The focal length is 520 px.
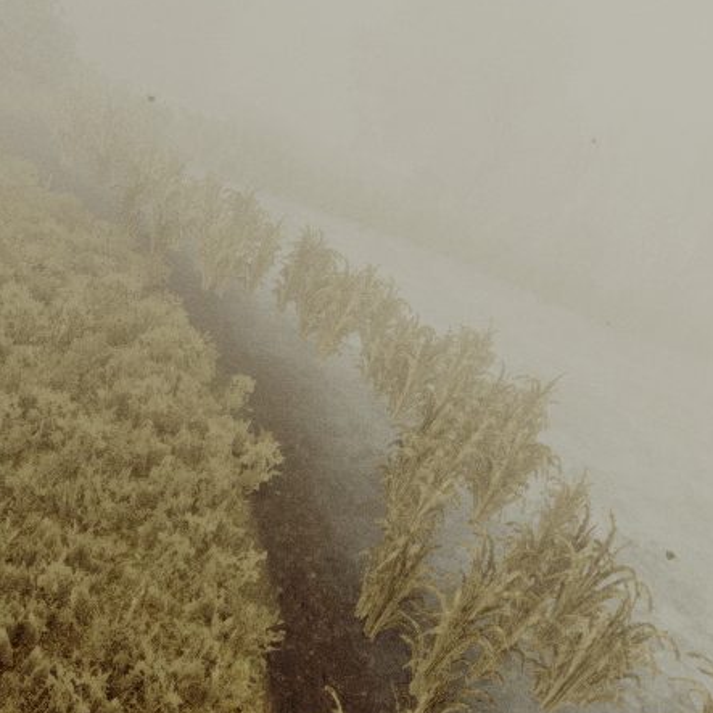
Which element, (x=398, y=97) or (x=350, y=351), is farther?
(x=398, y=97)

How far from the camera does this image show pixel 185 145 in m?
23.6

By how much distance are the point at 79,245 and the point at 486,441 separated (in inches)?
332

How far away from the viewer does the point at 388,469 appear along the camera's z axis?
7462 mm

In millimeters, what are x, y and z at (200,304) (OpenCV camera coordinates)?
(-3279, -1117, 10781)

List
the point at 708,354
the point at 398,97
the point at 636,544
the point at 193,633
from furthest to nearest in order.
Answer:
the point at 398,97 → the point at 708,354 → the point at 636,544 → the point at 193,633

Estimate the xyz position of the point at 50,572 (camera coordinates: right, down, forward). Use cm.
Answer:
(-266, 185, 466)

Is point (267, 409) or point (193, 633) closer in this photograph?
point (193, 633)

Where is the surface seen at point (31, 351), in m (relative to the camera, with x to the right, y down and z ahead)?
(-4.34, -0.09, 6.91)

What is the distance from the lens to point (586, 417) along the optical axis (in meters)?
14.2

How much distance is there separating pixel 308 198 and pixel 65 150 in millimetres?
10570

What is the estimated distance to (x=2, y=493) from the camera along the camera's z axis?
5440 millimetres

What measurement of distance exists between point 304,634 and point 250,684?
0.76 meters

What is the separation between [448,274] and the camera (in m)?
22.8

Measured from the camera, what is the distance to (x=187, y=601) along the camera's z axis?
17.2ft

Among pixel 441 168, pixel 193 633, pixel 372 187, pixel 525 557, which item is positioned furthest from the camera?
pixel 441 168

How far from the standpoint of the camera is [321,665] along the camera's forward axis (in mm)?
5246

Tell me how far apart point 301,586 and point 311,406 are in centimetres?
363

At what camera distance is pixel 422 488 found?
6.76 meters

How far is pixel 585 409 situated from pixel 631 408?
2920 mm

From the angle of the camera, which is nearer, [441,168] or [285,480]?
[285,480]

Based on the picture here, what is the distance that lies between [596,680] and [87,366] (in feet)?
23.1

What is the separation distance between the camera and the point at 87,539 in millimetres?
4958
